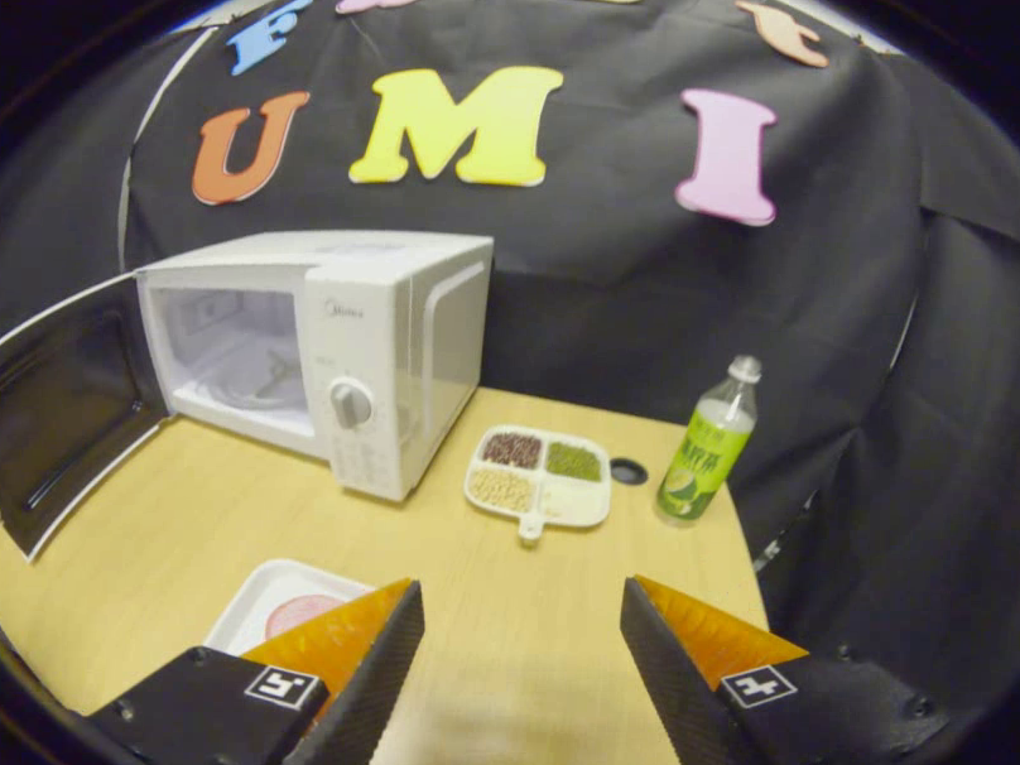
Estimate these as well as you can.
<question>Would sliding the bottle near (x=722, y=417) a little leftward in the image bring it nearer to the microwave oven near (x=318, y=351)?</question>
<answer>Yes.</answer>
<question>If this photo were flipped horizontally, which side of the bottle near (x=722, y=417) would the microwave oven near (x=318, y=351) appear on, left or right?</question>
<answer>Right.</answer>
